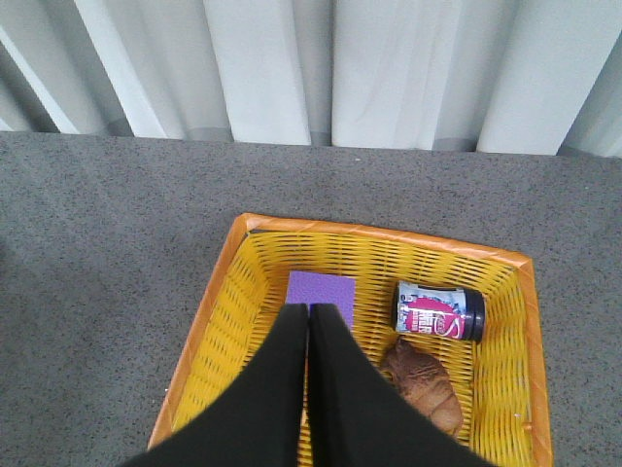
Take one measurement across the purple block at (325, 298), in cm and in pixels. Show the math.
Actual size: about 5.8 cm
Opposite edges: (288, 293), (353, 303)
Size in pixels = sqrt((353 - 288)^2 + (303 - 293)^2) = 66 px
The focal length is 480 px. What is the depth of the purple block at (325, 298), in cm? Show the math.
Distance = focal length * actual size / size in pixels = 480 * 5.8 / 66 = 42.2 cm
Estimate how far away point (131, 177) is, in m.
0.60
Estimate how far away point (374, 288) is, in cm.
48.6
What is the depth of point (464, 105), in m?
0.57
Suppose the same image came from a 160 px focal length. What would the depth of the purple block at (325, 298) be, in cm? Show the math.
Distance = focal length * actual size / size in pixels = 160 * 5.8 / 66 = 14.1 cm
